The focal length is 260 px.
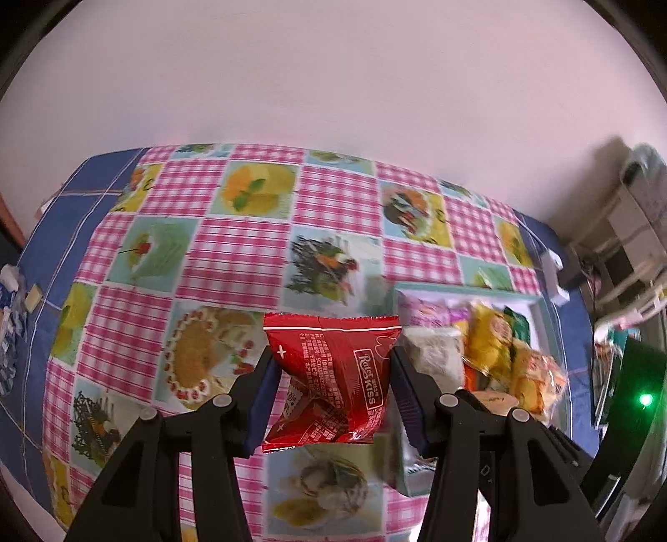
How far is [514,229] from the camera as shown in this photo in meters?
0.429

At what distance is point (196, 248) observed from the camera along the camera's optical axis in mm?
283

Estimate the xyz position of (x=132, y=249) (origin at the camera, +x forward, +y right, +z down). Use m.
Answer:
(0.263, -0.267, -0.050)

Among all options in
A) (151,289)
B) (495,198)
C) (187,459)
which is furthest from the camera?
(495,198)

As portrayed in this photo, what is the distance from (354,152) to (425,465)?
1.516 feet

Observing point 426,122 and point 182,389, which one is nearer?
point 182,389

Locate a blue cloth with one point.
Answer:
(58, 217)

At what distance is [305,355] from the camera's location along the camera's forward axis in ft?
0.320

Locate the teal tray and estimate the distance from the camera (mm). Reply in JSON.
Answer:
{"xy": [538, 309], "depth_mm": 322}

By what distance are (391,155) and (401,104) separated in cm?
10.0

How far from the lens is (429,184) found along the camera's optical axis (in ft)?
1.343

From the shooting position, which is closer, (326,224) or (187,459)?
(187,459)

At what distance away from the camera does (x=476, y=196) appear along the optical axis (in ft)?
1.414

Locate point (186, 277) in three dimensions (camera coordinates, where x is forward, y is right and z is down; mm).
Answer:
(264, -169, -11)

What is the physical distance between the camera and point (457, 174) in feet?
1.376

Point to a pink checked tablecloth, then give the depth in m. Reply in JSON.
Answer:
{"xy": [234, 259], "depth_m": 0.285}

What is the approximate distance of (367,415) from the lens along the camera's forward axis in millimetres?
94

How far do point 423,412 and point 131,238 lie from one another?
0.383 meters

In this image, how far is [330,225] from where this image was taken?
0.331m

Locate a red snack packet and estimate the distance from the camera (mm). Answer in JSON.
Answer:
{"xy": [334, 380], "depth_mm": 94}

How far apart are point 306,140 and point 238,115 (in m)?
0.128
